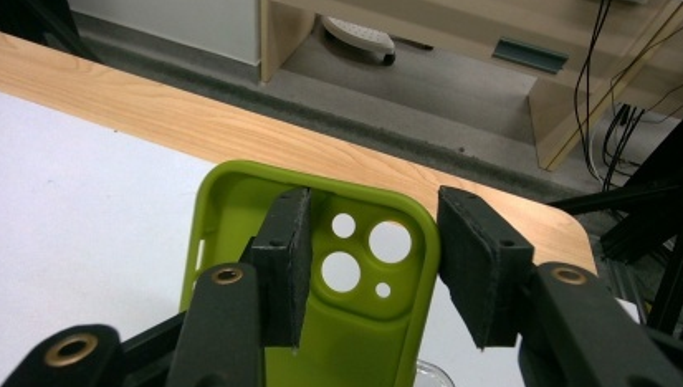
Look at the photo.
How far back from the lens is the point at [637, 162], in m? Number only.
1.45
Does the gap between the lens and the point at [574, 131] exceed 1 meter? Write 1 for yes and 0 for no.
1
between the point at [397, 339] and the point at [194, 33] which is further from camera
point at [194, 33]
